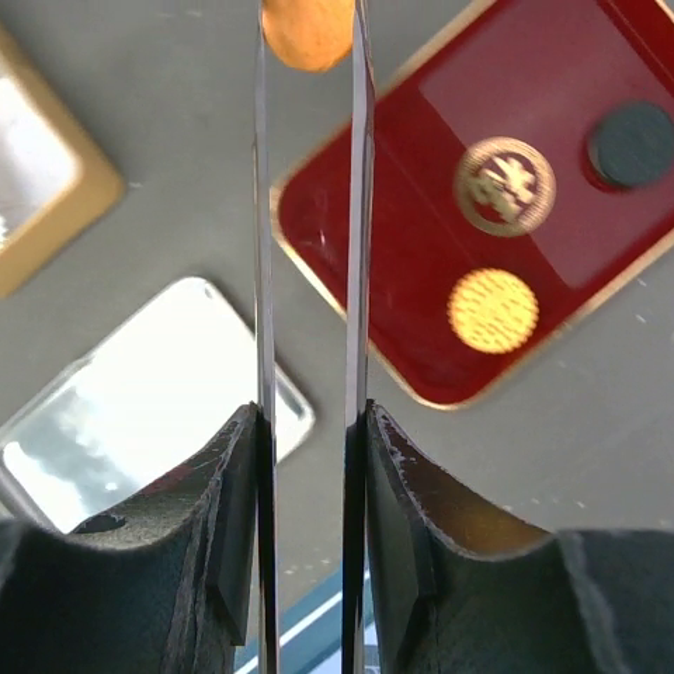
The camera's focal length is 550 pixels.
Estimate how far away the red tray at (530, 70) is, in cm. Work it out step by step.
Physical size ≈ 17.3 cm
Edges: (417, 53), (613, 291)
Apparent size = √((613 - 417)² + (291 - 53)²) = 308 px
Distance = focal length × physical size / apparent size = 550 × 17.3 / 308 = 30.9 cm
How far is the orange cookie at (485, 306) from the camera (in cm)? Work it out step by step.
Physical size ≈ 5.1 cm
Edges: (455, 286), (530, 336)
Apparent size = √((530 - 455)² + (336 - 286)²) = 90 px
Distance = focal length × physical size / apparent size = 550 × 5.1 / 90 = 31.2 cm
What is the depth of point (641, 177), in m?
0.30
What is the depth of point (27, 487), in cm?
35.0
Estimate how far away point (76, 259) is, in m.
0.34
